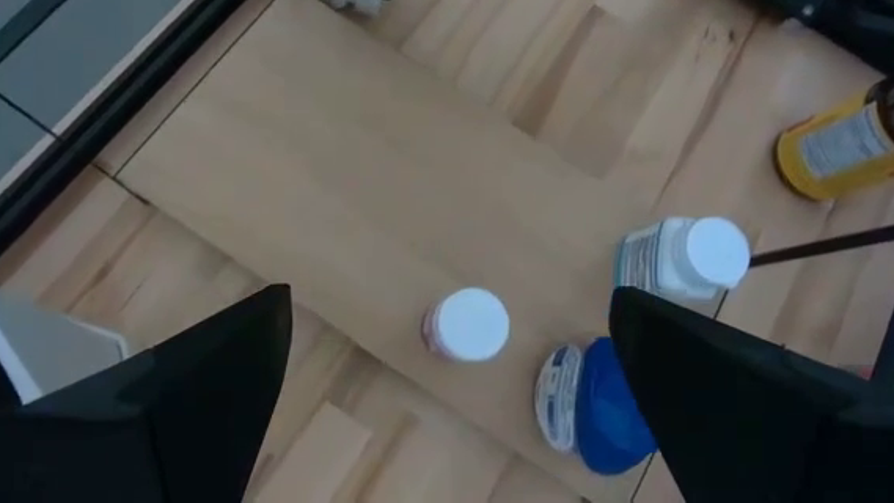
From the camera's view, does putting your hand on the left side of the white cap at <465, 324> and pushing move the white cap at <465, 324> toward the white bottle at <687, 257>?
yes

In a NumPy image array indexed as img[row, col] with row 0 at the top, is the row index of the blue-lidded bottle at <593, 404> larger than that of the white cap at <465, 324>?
yes

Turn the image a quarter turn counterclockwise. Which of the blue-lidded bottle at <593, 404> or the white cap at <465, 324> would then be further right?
the blue-lidded bottle

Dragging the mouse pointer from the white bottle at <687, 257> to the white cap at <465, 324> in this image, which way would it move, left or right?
left

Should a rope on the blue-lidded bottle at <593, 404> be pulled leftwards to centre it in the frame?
yes

